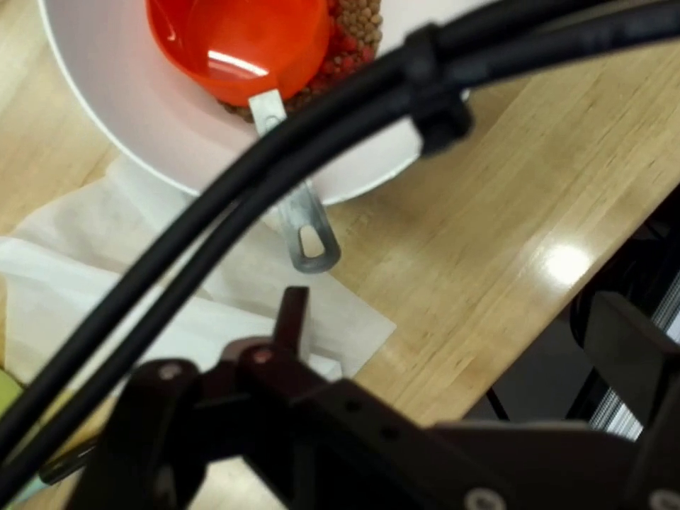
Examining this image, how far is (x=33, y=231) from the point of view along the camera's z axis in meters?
0.295

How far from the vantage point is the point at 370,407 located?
9.1 centimetres

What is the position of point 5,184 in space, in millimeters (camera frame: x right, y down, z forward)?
(-184, -39, 294)

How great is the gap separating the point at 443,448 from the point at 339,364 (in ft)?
0.731

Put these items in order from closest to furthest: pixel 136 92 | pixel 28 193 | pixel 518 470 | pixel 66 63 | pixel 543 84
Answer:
1. pixel 518 470
2. pixel 66 63
3. pixel 136 92
4. pixel 543 84
5. pixel 28 193

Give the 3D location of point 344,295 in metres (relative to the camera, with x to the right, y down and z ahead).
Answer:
(0.003, 0.023, 0.297)

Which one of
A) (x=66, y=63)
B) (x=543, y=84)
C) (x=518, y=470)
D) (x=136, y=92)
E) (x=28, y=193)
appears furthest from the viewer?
(x=28, y=193)

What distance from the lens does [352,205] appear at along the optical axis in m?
0.287

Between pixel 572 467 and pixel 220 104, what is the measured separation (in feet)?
0.741

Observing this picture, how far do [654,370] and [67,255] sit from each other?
285 millimetres

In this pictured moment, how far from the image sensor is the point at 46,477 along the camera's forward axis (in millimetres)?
315

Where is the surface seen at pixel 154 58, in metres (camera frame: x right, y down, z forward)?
(-0.086, -0.091, 0.245)

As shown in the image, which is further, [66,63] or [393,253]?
[393,253]

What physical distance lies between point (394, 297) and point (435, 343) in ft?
0.120

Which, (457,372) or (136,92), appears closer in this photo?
(136,92)

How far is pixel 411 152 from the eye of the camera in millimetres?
212

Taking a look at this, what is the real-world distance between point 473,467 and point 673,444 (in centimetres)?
3.4

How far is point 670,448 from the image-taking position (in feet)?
0.260

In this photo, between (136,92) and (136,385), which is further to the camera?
(136,92)

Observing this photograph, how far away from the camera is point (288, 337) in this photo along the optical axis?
126 millimetres

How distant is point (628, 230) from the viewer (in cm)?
28.0

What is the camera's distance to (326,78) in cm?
25.1

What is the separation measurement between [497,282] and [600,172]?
8.1 cm
